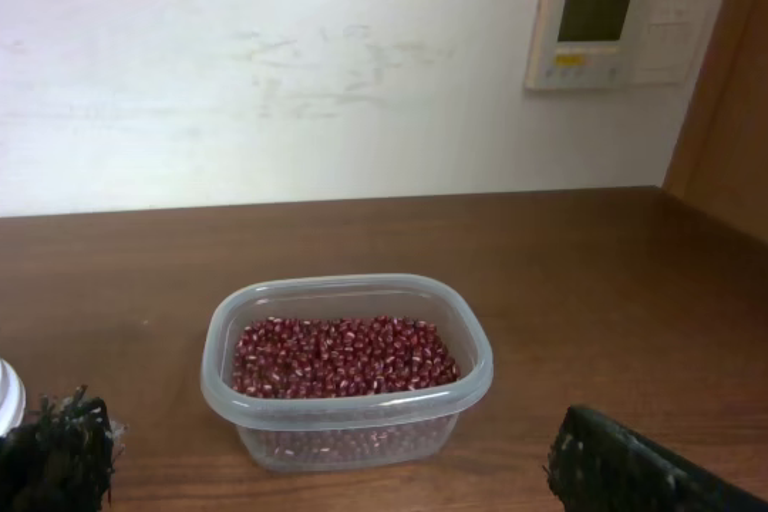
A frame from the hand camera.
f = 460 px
Q1. In the wrist-mounted camera's picture, how far above or below the tool's aim does the bowl at pixel <306, 434> appear (mm)?
A1. down: 115mm

Q2. How far is it, along the gripper's heading, from the fingertips to the bowl at pixel <306, 434> (mm)?
A2. 109mm

Q3. Give the lateral move that would center the gripper on the bowl at pixel <306, 434>. [mm]
A3. left: 18mm

